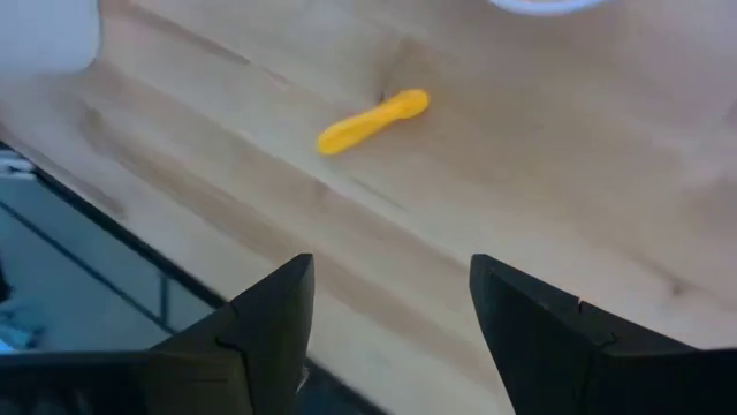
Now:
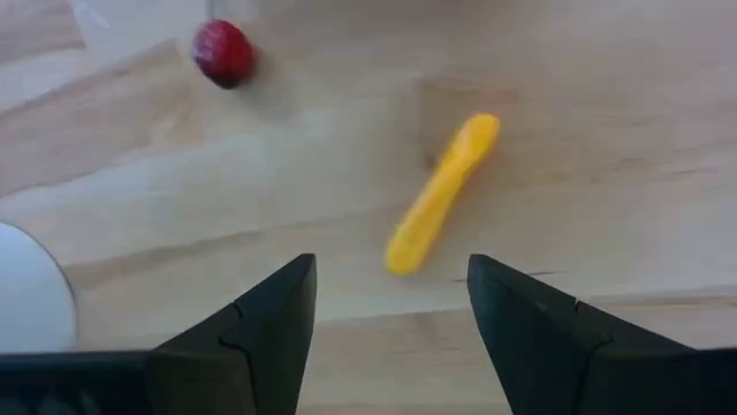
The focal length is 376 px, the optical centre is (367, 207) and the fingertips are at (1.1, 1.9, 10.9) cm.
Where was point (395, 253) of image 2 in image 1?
[323, 139]
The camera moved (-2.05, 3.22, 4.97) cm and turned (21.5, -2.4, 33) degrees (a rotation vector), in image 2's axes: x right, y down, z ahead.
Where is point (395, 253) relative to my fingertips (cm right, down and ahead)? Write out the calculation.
Match in image 1: (323, 139)
Lens distortion: small
Corrected for the turn = (323, 139) rotated by (-21.5, 2.4, -33) degrees = (348, 305)
Disparity in y = 305 − 253 = 52 px
Pixels from centre = 305 − 207 = 98 px
Depth = (focal length × move down − pixels from centre × move ahead) / disparity = (376 × 3.22 − 98 × 4.97) / 52 = (1210.72 − 487.06) / 52 = 723.66 / 52 = 13.9 cm
Right of the camera = (x − centre x) × depth / focal length = (395 − 367) × 13.9 / 376 = 1.0 cm
Down from the camera = (y − centre y) × depth / focal length = (253 − 207) × 13.9 / 376 = 1.7 cm
From the fingertips = (right, down, depth) − fingertips = (1.0, 1.7, 13.9) − (1.1, 1.9, 10.9) = (-0.1, -0.2, 3.0) cm
Would the fingertips close on that exact spot? no
